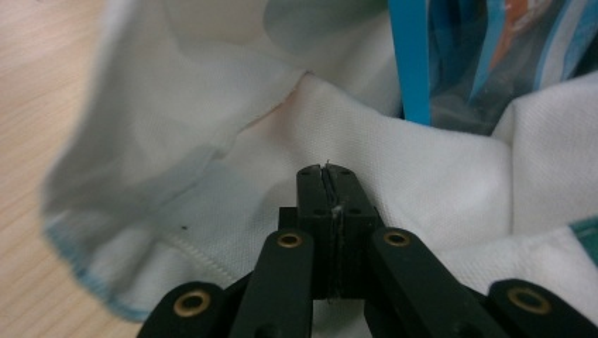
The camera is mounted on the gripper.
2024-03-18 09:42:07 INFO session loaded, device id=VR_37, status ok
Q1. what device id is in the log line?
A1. VR_37

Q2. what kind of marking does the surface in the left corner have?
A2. light wood grain

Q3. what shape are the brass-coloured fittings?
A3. round rings

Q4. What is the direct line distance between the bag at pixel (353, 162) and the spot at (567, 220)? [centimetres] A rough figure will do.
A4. 7 centimetres

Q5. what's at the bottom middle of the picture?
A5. a black robot gripper

